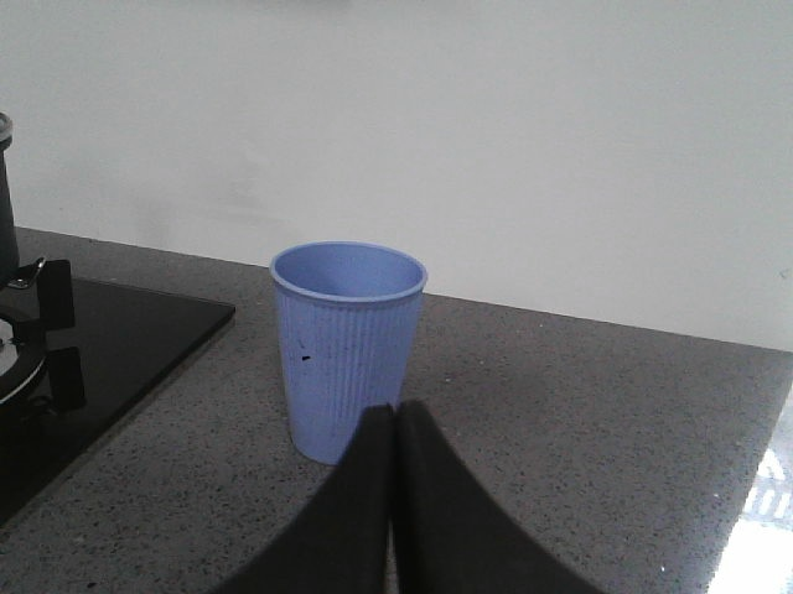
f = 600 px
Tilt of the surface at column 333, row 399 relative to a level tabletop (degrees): 81
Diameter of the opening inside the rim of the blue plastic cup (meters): 0.079
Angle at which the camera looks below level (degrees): 24
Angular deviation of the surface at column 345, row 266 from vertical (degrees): 16
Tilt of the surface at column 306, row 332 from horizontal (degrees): 82
